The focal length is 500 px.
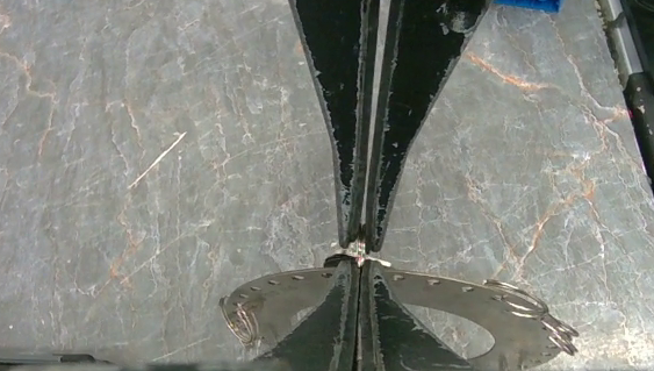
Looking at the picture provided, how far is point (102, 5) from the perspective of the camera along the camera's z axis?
60.4 cm

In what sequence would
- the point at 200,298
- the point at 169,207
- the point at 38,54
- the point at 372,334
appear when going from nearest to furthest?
1. the point at 372,334
2. the point at 200,298
3. the point at 169,207
4. the point at 38,54

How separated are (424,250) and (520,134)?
0.12 m

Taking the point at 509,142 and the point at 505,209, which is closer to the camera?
the point at 505,209

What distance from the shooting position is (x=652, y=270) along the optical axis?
302 mm

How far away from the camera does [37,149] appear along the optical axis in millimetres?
502

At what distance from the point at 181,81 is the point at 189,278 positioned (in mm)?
210

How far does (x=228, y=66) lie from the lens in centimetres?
49.8

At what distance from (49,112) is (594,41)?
1.690ft

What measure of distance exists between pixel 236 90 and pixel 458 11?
400 millimetres

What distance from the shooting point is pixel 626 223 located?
0.32 m

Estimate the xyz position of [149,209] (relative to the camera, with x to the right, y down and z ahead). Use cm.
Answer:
(-14.6, 2.1, 42.9)

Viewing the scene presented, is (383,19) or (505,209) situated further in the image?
(505,209)

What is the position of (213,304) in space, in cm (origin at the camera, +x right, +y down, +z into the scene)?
(-8.2, 8.6, 36.9)

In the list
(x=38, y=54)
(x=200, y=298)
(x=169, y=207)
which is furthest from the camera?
(x=38, y=54)

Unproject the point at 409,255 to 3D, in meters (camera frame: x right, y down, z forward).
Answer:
(0.058, 0.049, 0.349)

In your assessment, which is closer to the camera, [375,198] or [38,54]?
[375,198]

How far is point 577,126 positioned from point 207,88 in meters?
0.33

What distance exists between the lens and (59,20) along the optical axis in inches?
23.91

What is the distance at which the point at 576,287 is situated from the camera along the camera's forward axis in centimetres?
30.8

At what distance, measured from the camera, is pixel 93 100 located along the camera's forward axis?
0.52 meters

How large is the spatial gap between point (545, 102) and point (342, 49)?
0.33 meters

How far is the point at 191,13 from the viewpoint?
1.825 ft
